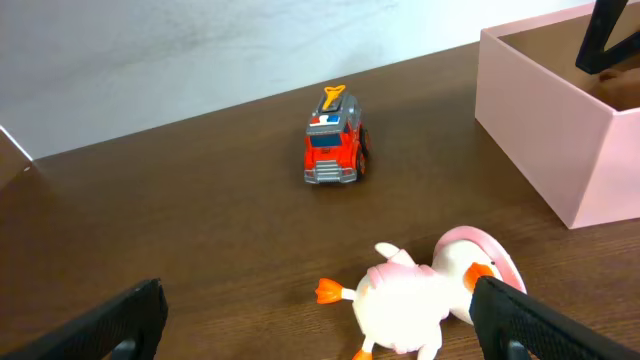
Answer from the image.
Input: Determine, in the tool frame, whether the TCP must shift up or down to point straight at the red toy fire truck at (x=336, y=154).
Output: down
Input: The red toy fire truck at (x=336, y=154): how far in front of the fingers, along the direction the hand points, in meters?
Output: approx. 0.233m
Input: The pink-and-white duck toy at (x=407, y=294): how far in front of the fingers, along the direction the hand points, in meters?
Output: approx. 0.072m
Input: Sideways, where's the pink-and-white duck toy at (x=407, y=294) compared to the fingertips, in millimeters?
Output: 52mm right
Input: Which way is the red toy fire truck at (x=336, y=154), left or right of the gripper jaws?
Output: right
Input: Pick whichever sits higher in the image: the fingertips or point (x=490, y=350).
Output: the fingertips
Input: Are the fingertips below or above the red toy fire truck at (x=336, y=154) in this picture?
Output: below
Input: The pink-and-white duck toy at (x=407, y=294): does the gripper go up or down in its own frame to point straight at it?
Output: down
